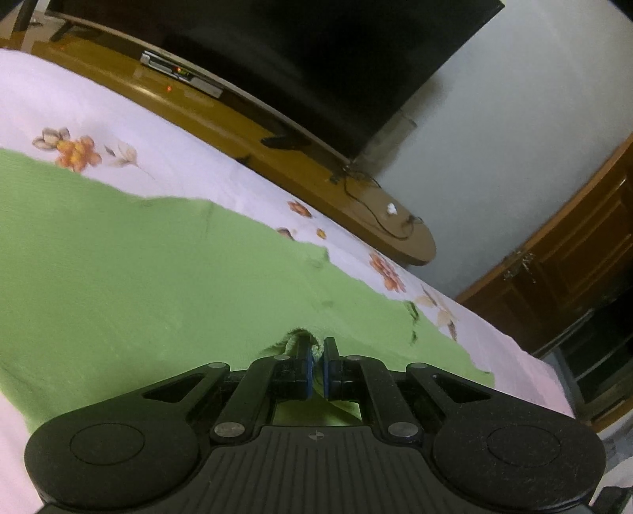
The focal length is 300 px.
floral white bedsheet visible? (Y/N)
Y
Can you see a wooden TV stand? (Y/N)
Y
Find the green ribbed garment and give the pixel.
(139, 253)
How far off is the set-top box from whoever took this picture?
about 605 mm
